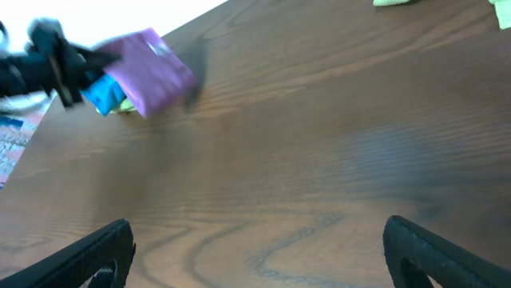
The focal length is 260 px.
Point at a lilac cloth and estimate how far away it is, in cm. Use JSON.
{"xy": [155, 78], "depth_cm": 42.4}
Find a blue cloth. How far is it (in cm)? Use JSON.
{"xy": [105, 94], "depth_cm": 54.1}
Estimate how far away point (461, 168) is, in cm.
22.5
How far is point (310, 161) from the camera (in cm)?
30.3
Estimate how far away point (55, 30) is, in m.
0.370
